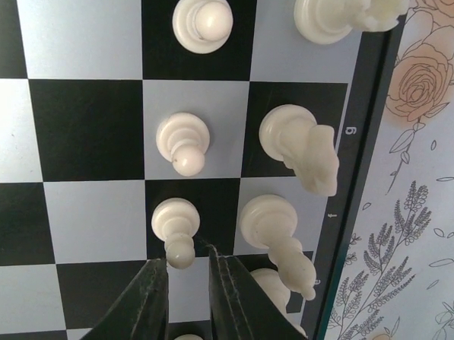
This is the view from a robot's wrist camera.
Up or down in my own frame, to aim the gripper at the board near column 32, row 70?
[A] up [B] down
A
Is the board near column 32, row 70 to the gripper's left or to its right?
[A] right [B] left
B
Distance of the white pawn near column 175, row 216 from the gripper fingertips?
2.0 centimetres.
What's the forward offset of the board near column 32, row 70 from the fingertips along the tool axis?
1.9 centimetres.
